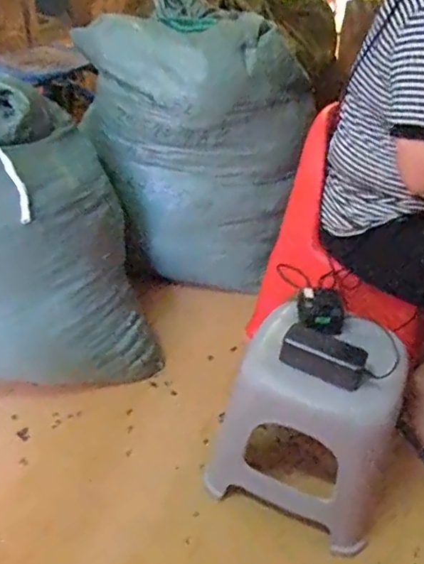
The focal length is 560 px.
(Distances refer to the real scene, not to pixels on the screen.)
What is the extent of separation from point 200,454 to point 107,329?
331 mm

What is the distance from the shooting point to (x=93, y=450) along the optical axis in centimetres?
114.1

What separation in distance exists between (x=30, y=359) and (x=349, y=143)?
2.565 ft

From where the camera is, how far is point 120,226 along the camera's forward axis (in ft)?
4.14

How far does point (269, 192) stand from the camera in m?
1.51

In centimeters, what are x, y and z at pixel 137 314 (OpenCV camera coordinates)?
(-17.3, 7.5, 130.8)

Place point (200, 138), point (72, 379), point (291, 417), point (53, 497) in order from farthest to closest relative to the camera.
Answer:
point (200, 138)
point (72, 379)
point (53, 497)
point (291, 417)

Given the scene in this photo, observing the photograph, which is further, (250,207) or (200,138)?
(250,207)

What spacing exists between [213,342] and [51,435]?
44.4 cm

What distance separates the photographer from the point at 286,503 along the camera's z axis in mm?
987

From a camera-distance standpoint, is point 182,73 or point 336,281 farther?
point 182,73

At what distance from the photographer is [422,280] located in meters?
1.13

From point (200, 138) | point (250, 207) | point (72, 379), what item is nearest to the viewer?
point (72, 379)

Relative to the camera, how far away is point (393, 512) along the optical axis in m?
1.07

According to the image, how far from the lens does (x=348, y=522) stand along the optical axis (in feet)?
3.35

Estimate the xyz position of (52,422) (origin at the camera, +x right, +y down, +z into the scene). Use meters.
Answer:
(-0.337, 0.296, 1.193)

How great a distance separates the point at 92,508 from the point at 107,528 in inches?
2.05

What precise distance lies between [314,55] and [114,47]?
908 mm

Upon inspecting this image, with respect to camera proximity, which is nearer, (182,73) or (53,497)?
(53,497)

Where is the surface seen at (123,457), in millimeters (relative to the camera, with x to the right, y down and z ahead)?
(-178, 353, 1135)

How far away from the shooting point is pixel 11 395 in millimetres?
1234

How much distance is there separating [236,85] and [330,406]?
762 millimetres

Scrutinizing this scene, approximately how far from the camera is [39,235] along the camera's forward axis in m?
1.05
